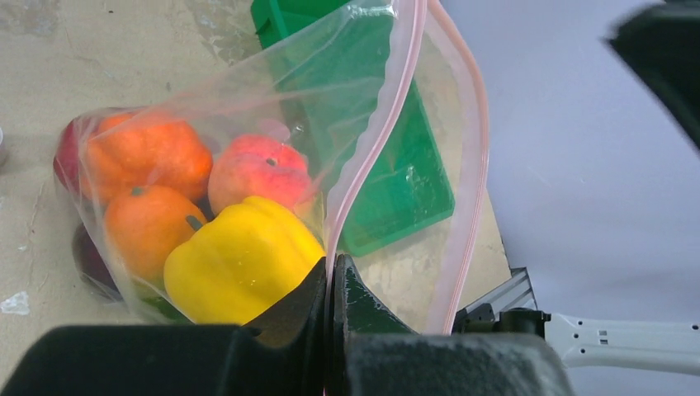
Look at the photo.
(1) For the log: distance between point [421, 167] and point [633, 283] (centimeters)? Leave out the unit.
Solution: 47.5
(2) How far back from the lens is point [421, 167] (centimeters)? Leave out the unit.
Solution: 58.1
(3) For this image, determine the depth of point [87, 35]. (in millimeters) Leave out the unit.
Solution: 335
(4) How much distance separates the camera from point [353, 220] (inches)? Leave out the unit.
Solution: 19.5
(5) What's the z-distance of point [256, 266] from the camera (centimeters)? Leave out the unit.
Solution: 18.7
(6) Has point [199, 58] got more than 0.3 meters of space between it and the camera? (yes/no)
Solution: yes
